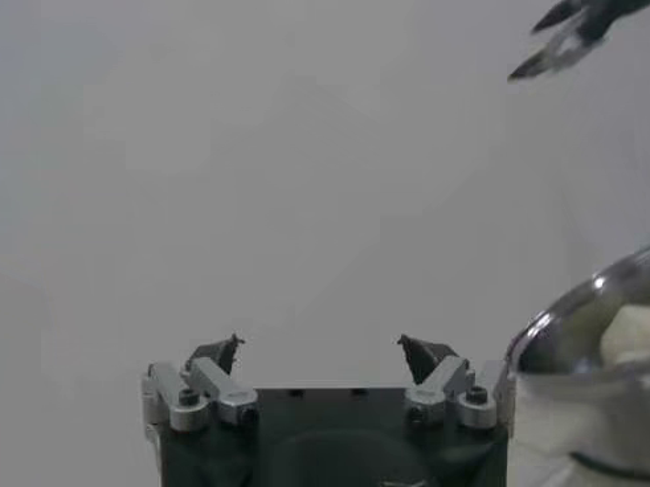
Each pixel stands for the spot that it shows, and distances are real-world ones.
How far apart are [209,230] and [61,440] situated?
365 millimetres

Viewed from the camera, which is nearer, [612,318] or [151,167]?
[612,318]

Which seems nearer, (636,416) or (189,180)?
(636,416)

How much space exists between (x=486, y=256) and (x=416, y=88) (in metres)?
0.276

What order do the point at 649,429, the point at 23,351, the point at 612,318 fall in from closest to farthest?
the point at 649,429, the point at 612,318, the point at 23,351

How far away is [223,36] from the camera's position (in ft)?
2.173

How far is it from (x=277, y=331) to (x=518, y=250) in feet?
1.208

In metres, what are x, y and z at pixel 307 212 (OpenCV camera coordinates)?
(-0.027, -0.046, 0.651)

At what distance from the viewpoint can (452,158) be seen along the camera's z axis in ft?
2.189

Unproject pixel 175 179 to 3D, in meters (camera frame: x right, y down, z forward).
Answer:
(-0.224, -0.096, 0.636)

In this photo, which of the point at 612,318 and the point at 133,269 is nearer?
the point at 612,318

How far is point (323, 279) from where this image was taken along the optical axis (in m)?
0.641

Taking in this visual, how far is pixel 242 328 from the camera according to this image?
622 millimetres

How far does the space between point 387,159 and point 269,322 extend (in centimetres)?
29.9

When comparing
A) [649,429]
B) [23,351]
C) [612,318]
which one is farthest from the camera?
[23,351]

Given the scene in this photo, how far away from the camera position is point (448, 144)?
670mm

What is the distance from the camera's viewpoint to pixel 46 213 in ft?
2.007

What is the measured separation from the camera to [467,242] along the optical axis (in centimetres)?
64.9

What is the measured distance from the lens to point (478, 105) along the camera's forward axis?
68.2cm

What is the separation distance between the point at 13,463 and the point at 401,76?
804 millimetres

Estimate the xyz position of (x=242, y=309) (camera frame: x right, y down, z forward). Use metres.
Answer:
(-0.121, 0.096, 0.632)

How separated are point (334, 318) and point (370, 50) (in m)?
0.416

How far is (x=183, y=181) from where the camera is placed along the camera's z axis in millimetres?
637
